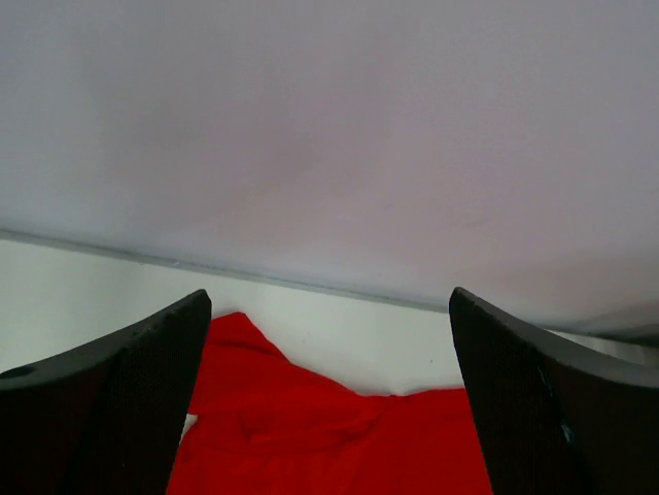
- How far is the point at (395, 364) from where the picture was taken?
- 0.421 m.
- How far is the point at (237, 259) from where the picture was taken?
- 0.377 m.
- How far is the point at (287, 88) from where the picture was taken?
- 0.201 m.
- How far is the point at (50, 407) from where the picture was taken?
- 0.066 m.
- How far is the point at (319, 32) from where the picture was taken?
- 0.173 m.
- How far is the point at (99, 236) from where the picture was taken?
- 0.349 m.
